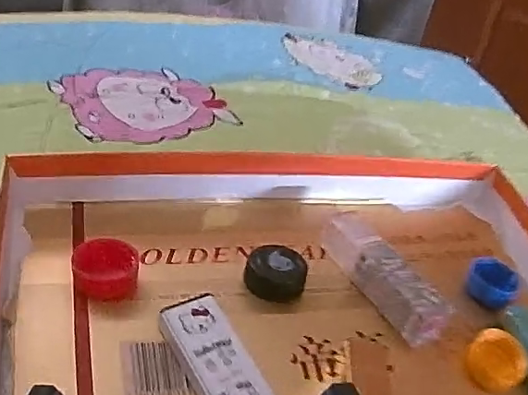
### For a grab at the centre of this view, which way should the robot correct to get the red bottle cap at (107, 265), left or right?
left

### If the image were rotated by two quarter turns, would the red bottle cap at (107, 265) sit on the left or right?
right

